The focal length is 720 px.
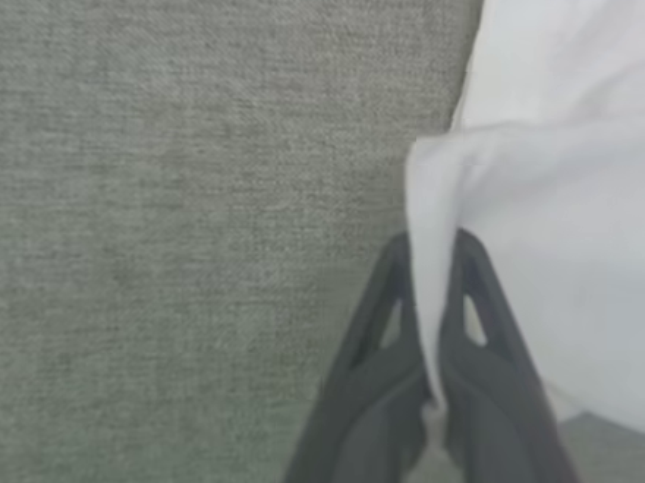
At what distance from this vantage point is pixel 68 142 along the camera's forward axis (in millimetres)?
146

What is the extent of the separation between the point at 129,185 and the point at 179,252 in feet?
0.053

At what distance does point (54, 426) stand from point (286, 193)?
61mm

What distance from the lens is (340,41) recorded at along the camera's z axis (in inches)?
5.97

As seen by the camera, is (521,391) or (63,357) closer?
(521,391)

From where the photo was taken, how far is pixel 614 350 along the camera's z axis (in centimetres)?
15.0

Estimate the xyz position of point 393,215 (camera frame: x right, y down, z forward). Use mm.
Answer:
(15, -6, 152)

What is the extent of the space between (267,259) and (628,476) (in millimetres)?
97

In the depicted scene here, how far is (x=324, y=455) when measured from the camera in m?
0.070

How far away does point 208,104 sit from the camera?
0.149m

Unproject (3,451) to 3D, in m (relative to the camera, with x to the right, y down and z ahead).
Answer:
(-0.057, 0.038, 0.144)

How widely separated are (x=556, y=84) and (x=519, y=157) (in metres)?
0.024

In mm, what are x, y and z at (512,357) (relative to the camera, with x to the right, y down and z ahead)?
(21, 13, 79)

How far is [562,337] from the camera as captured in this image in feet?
0.486

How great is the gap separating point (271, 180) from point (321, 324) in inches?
1.22

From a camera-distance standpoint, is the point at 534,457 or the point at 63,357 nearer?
the point at 534,457

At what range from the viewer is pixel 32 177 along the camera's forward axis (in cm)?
14.5

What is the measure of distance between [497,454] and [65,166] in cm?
10.7

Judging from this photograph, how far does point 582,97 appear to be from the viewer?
0.490 feet

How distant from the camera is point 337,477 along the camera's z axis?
67 mm
